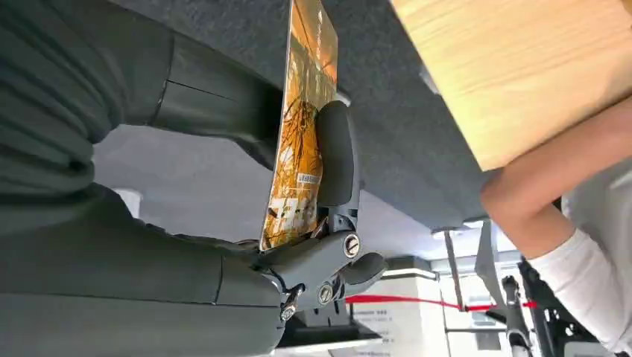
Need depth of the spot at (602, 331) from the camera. 56.7 cm
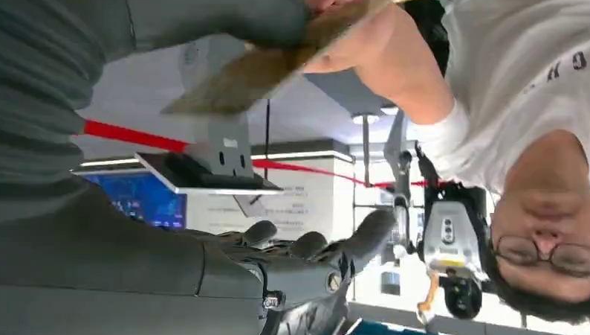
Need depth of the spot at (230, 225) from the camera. 590.3 cm
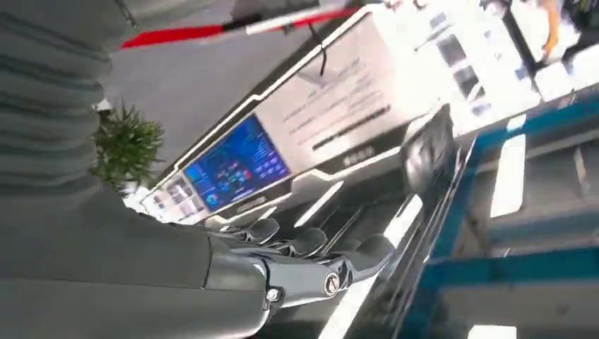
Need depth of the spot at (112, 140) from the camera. 234.9 cm
